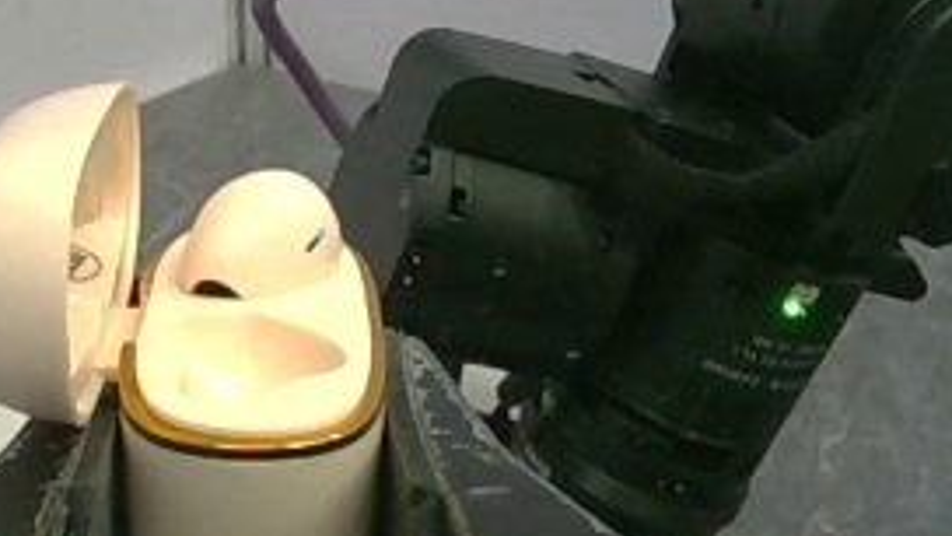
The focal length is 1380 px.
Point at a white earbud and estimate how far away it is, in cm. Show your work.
Pixel: (264, 239)
Edges: (190, 232), (337, 232)
Span in pixels = 337 - 190 = 147 px
True span ~ 1.4 cm
Depth = focal length * true span / span in pixels = 1380 * 1.4 / 147 = 13.1 cm
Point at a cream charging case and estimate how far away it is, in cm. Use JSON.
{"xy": [246, 397], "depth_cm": 11.1}
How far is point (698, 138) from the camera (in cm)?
29.0
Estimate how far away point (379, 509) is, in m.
0.123
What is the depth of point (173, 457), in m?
0.107
